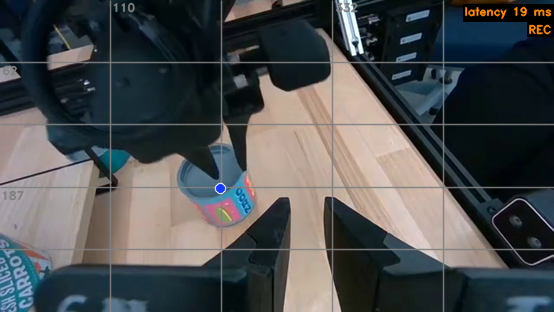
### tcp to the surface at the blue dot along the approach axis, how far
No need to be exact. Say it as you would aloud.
one hundred forty-four millimetres

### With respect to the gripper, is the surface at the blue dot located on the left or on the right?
left

